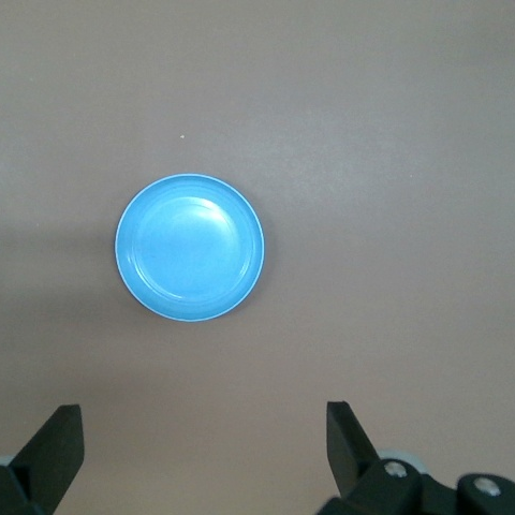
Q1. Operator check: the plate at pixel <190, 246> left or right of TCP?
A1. left

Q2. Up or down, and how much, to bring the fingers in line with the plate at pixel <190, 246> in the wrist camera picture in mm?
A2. 30 up

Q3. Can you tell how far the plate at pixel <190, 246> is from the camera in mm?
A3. 568

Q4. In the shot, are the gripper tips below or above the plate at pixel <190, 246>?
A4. below

